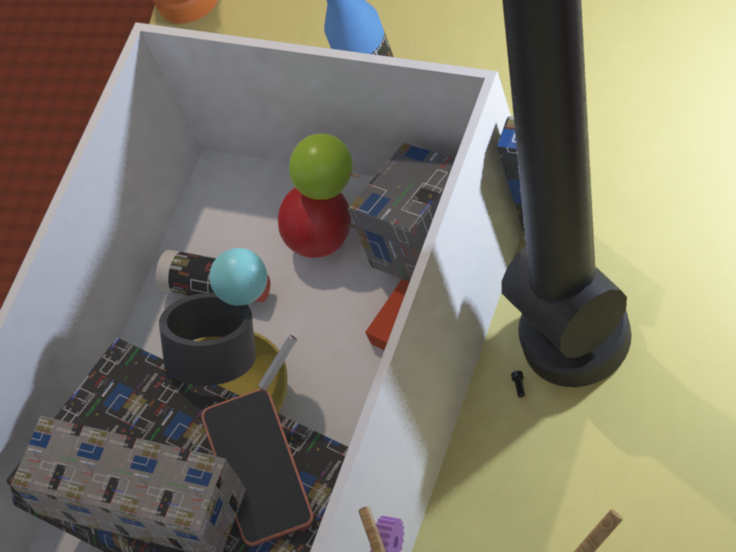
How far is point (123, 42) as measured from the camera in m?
3.470

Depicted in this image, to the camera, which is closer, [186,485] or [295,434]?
[186,485]

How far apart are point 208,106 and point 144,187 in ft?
0.373

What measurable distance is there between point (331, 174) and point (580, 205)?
33.5 cm

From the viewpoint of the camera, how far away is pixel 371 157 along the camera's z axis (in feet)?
7.109

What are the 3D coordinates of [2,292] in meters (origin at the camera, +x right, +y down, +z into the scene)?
(-0.588, 0.026, 3.252)

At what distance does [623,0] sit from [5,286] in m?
1.368

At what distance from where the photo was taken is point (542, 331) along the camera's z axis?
6.384 ft

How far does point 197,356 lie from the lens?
6.405 feet

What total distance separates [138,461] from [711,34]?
0.807 meters

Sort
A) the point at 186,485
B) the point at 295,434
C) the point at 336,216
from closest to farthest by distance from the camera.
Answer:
the point at 186,485 → the point at 295,434 → the point at 336,216

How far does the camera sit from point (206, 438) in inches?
76.97

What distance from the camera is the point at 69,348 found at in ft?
6.793

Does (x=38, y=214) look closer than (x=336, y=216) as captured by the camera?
No

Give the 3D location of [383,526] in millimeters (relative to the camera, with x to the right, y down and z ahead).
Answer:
(12, 192, 1549)

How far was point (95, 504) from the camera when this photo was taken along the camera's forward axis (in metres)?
1.834

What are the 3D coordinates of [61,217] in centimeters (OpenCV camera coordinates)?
(-30.5, -5.8, 201.2)

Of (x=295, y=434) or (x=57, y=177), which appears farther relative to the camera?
(x=57, y=177)

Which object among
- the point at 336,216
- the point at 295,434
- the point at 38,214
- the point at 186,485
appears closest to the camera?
the point at 186,485

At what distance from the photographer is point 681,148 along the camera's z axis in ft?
6.988

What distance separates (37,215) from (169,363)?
4.579 ft

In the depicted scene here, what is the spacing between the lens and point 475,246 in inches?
78.25

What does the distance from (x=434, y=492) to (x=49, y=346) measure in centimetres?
41.3
